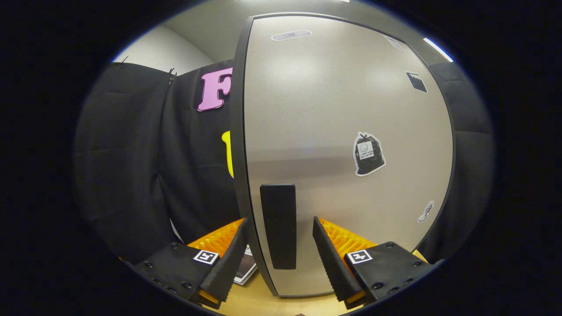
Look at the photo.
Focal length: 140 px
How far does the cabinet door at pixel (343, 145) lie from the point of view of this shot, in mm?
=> 135 mm
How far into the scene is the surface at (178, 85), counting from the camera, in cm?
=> 69.1 cm
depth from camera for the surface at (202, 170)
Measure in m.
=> 0.762 m
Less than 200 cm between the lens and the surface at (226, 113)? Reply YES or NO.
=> YES
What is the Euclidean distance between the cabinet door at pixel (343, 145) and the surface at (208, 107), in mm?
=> 880 mm
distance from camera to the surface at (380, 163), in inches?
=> 5.2 in
